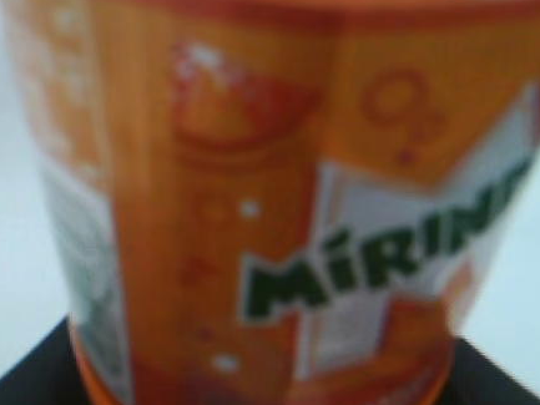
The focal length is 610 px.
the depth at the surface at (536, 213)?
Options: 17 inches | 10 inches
10 inches

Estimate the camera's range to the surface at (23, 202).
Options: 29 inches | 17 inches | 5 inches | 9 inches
9 inches

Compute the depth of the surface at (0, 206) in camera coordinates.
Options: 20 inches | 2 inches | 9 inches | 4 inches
9 inches

